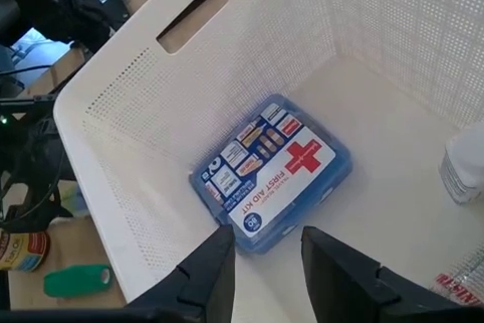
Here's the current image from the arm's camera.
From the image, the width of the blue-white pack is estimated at 6.1 in.
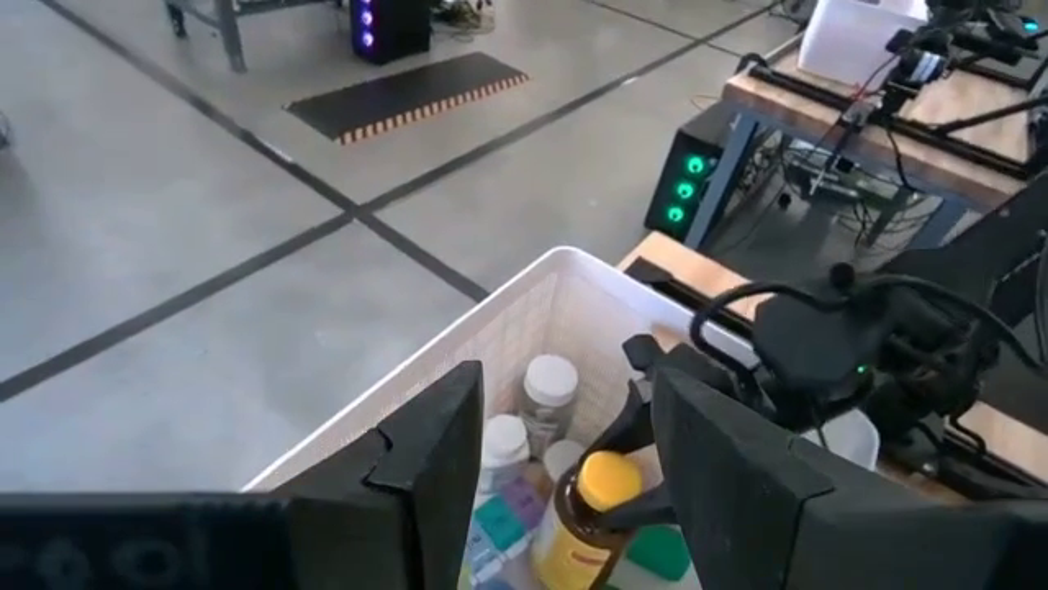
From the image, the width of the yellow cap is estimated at 1.9 in.
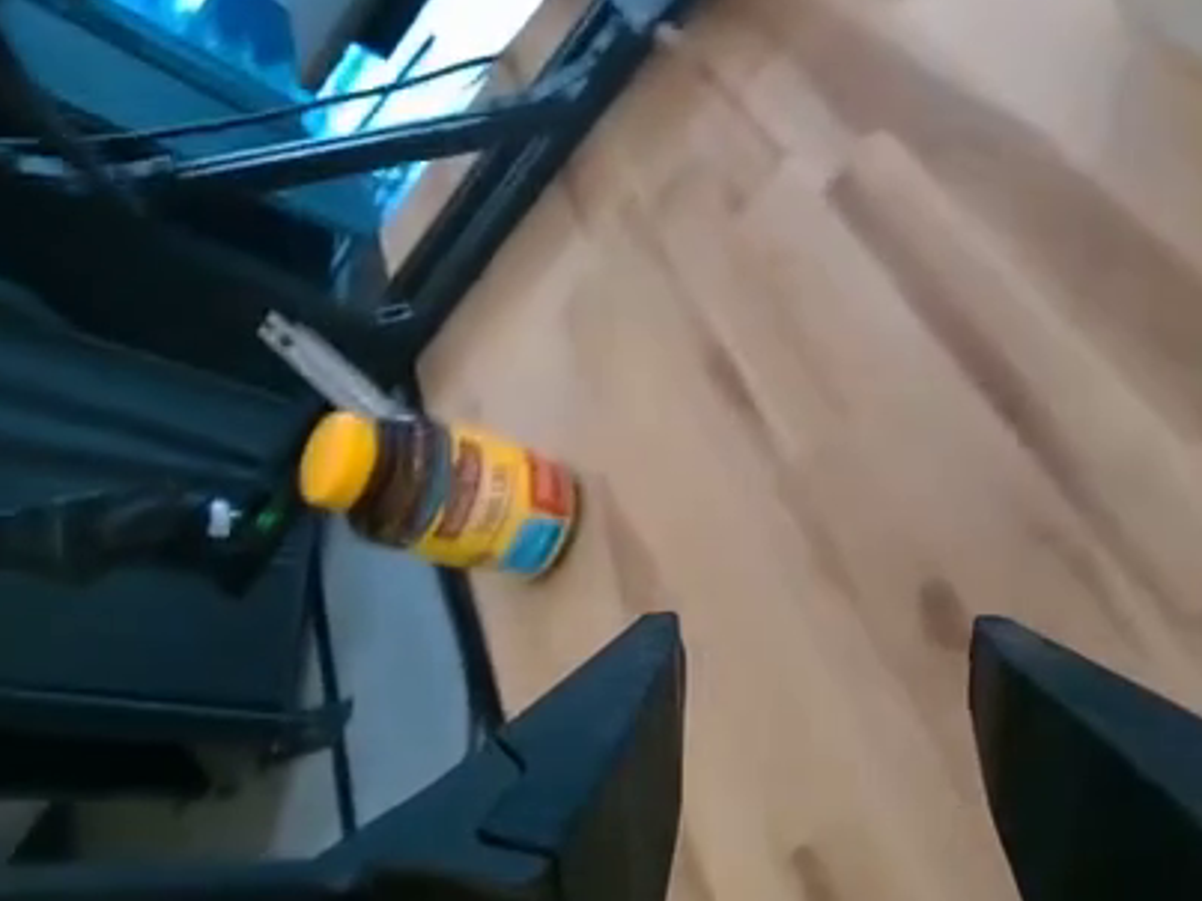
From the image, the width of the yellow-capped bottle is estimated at 2.7 in.
